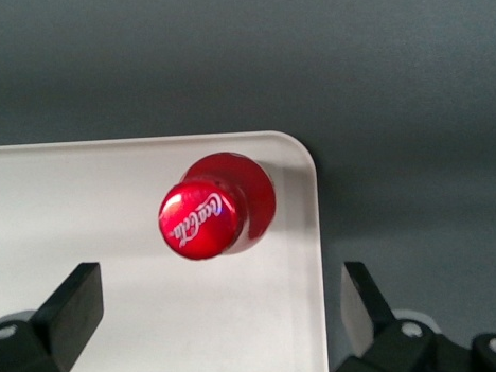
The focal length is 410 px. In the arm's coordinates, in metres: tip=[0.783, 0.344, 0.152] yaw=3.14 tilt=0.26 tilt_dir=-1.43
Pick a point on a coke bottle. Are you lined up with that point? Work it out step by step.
Coke bottle: pixel (215, 207)
Where the gripper would land: (241, 226)
Gap right in the image ≈ 0.002 m
Gap up in the image ≈ 0.025 m
Image right, in the arm's axes = (cos(yaw), sin(yaw)) = (cos(3.14), sin(3.14)) = (-1.000, 0.002)
Image up, in the arm's axes = (-sin(yaw), cos(yaw)) = (-0.002, -1.000)
Move = gap right × image right + gap up × image up = 0.002 × (-1.000, 0.002) + 0.025 × (-0.002, -1.000) = (-0.002, -0.025) m
Goal = tip + move = (0.783, 0.344) + (-0.002, -0.025) = (0.781, 0.319) m
Length of the move = √((-0.002)² + (-0.025)²) = 0.025 m
Lined up (within 0.02 m)? 0.025 ≥ 0.02, so no
